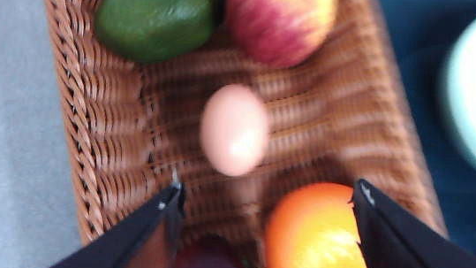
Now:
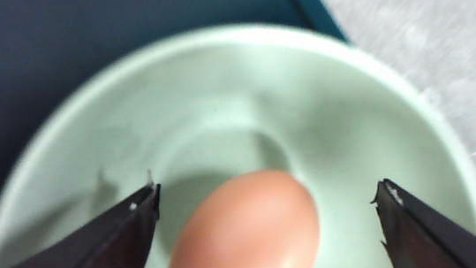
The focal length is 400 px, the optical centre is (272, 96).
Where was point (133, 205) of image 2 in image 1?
on the gripper
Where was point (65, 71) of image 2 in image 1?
[442, 6]
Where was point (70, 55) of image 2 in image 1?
[446, 0]
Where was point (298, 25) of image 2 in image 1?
out of view
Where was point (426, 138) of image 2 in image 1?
out of view
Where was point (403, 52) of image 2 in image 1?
out of view
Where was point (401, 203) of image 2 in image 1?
on the gripper
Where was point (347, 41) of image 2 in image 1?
out of view
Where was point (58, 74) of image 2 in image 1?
[439, 6]
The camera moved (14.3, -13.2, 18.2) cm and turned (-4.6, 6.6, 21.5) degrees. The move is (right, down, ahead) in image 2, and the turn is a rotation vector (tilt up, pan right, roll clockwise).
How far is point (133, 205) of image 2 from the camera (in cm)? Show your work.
Same point in image 1: it moves with the camera, so can't triangulate
Depth ~ 10.8 cm
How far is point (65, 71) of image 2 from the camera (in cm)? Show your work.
Same point in image 1: (442, 6)
Lens distortion: small
With the camera's turn undone = (442, 6) rotated by (4.6, -6.6, -21.5) degrees = (345, -72)
Parallax in x = 345 - 65 = 280 px
Pixels from centre = 345 - 272 = 73 px
Depth = (focal length * move right - pixels from centre * move ahead) / parallax = (400 * 14.3 - 73 * 18.2) / 280 = (5720 - 1328.6) / 280 = 4391.4 / 280 = 15.7 cm
